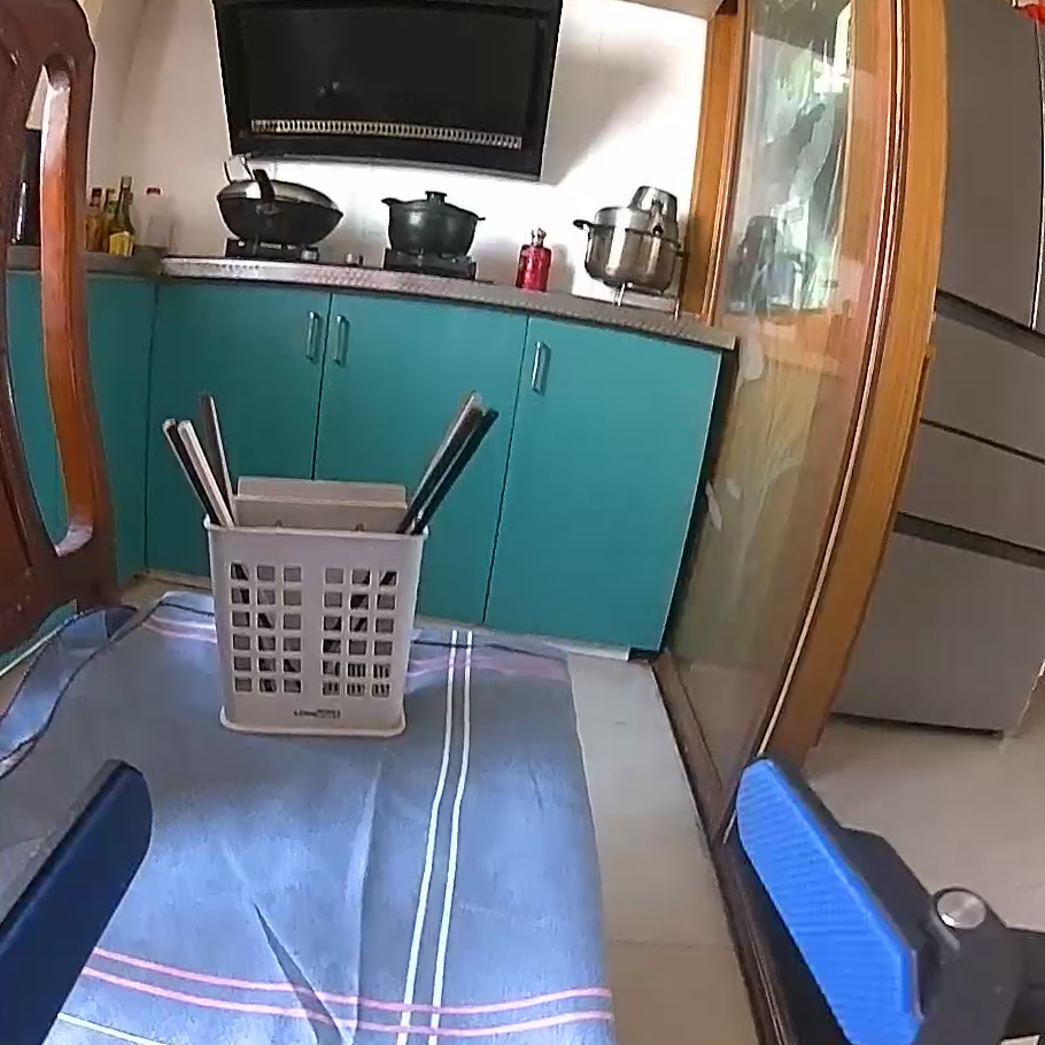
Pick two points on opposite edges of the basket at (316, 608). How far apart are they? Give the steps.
True size: about 17.8 cm
Edges: (310, 733), (316, 482)
Size in pixels = sqrt((316 - 310)^2 + (733 - 482)^2) = 251 px
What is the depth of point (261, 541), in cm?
43.0
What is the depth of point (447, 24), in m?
1.35
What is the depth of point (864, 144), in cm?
75.7
